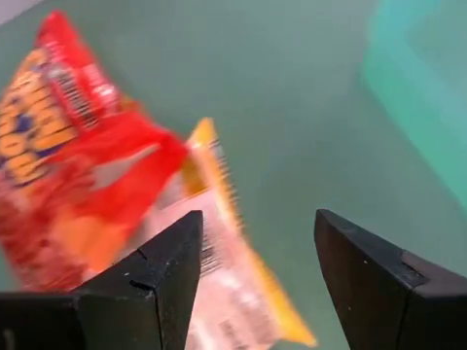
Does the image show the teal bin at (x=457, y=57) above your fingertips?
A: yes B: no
A
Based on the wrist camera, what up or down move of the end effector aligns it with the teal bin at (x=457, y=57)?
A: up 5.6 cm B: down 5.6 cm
A
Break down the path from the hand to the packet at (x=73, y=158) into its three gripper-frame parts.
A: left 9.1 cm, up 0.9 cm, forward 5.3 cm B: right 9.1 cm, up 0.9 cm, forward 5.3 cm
A
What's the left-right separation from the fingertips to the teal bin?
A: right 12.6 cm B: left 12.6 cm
A
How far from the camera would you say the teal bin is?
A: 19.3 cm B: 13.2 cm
A
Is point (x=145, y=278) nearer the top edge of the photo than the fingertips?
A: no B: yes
A
